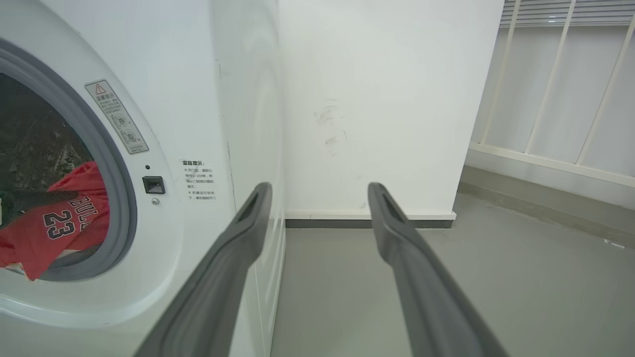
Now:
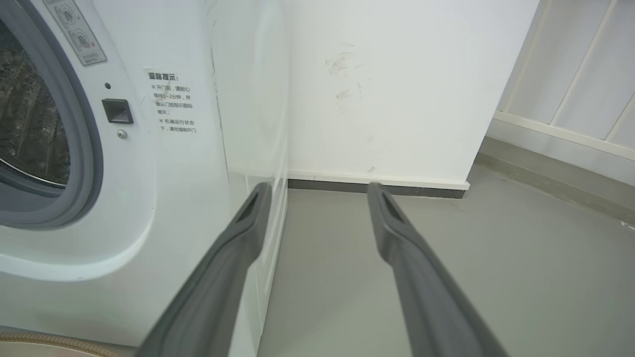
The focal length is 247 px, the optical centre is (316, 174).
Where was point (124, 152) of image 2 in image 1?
[156, 215]
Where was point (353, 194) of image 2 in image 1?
[348, 229]
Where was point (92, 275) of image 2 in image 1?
[116, 321]
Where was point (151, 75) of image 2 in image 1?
[184, 162]
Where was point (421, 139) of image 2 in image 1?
[405, 175]
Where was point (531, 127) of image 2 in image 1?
[508, 156]
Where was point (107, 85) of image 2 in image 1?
[147, 166]
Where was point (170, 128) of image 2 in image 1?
[196, 197]
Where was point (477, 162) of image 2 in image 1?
[462, 192]
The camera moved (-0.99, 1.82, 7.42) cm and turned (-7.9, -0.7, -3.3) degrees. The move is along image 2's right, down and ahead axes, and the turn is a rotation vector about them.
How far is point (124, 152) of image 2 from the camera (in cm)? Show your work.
In image 1: (156, 215)
Lens distortion: small
Without the rotation = (156, 215) rotated by (7.9, 0.7, 3.3) degrees = (161, 171)
Parallax in x = 161 − 124 = 37 px
Pixels from centre = 161 − 316 = -155 px
Depth = (focal length × move right − pixels from centre × move ahead) ÷ parallax = (247 × (-0.99) − (-155) × 7.42) ÷ 37 = (-244.53 − (-1150.1)) ÷ 37 = 905.57 ÷ 37 = 24.5 cm
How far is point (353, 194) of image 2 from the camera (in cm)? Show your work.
In image 1: (348, 229)
Lens distortion: small
Without the rotation = (348, 229) rotated by (7.9, 0.7, 3.3) degrees = (348, 196)
Parallax in x = 348 − 353 = -5 px, too small to triangulate
Depth ≈ 97.5 cm
